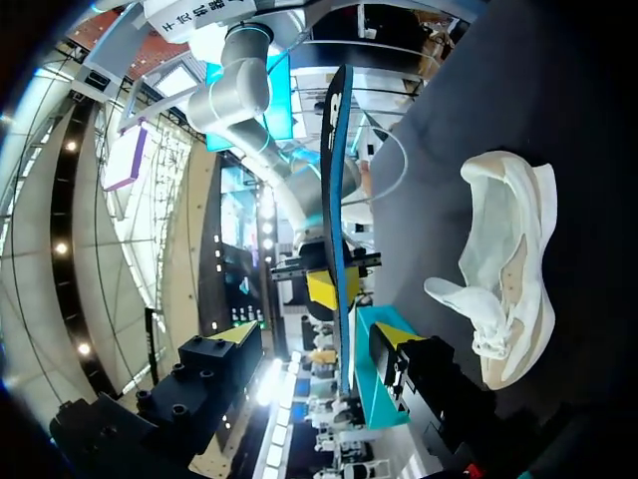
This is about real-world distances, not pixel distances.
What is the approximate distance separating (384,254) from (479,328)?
0.72 m

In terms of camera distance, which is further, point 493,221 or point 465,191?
point 465,191

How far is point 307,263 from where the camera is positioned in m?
0.24

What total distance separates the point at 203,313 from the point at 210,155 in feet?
16.90

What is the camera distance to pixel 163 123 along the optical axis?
339.1 cm

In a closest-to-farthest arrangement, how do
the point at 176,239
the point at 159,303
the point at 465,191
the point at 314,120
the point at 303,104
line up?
the point at 465,191, the point at 303,104, the point at 314,120, the point at 159,303, the point at 176,239

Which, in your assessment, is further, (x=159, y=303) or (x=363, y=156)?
(x=159, y=303)

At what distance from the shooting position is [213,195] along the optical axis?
239.05 inches

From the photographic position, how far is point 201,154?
17.909 ft

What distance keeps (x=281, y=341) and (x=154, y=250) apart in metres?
5.18

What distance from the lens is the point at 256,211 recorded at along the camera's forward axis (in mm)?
6398

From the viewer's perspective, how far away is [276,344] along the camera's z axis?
22.763 ft

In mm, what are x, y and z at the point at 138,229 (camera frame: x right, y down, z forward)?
(-4455, -386, 3836)

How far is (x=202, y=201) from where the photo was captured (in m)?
5.79

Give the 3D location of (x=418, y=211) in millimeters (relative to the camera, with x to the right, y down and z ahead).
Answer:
(275, -91, 525)

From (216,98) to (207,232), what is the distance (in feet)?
21.66

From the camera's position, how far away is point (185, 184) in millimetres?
5105

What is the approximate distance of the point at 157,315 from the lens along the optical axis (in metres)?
4.28

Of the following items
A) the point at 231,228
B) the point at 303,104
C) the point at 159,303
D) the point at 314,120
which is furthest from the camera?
the point at 231,228

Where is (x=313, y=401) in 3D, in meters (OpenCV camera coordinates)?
(-0.096, 4.101, 4.406)

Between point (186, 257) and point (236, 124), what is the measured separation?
243.53 inches

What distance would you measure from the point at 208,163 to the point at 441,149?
7.08 m

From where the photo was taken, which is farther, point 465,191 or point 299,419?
point 299,419
